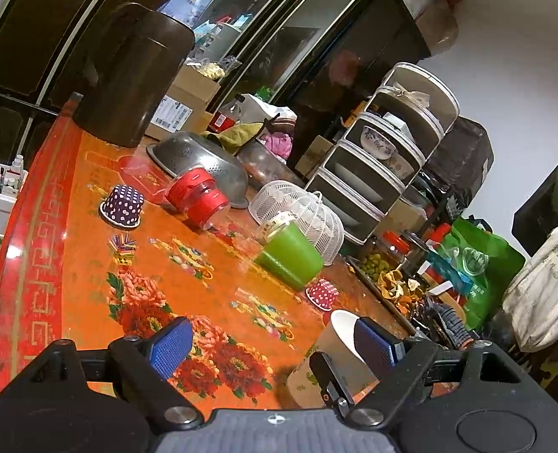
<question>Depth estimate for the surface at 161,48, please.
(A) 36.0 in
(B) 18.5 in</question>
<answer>B</answer>
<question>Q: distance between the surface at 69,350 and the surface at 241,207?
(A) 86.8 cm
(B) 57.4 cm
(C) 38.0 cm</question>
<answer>B</answer>
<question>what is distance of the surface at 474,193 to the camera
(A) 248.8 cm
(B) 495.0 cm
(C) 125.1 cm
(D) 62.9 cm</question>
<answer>C</answer>
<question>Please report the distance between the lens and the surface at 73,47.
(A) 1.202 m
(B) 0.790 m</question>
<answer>B</answer>
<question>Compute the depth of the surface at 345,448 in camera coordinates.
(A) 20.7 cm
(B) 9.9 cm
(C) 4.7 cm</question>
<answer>C</answer>
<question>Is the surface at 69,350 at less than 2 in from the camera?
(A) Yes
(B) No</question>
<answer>B</answer>
